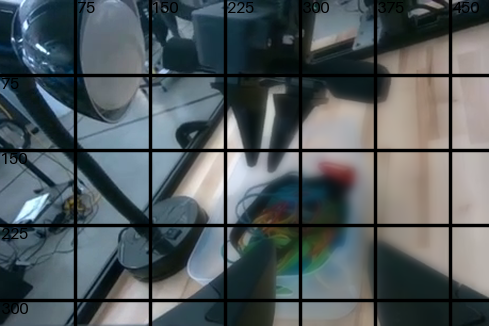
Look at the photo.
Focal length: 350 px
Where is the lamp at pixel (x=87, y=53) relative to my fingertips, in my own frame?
Left: 172 mm, up: 68 mm, forward: 194 mm
